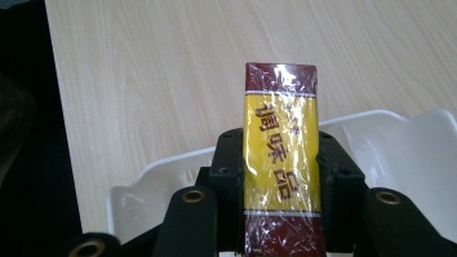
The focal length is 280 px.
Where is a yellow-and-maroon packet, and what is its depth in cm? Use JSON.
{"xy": [283, 227], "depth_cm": 7.9}
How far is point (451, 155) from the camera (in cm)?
19.9
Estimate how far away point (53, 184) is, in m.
0.348
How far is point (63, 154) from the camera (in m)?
0.368
